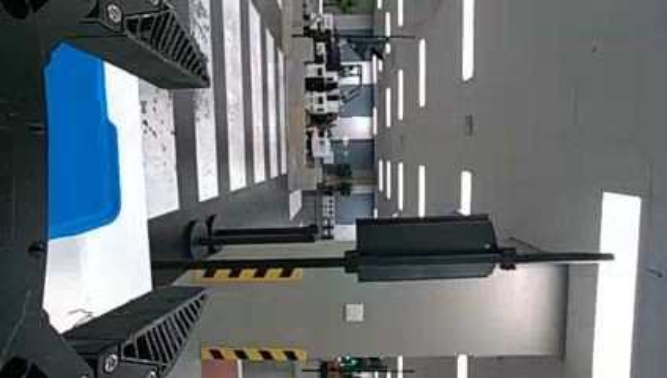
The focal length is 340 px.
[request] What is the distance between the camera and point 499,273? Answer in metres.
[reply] Roughly 2.42 metres.
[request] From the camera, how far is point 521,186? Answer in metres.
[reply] Roughly 3.04 metres.
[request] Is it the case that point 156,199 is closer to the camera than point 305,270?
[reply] Yes.
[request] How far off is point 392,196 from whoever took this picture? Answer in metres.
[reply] Roughly 9.55 metres.
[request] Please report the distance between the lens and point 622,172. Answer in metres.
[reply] Roughly 1.92 metres.
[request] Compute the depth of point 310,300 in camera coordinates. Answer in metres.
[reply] Roughly 2.48 metres.
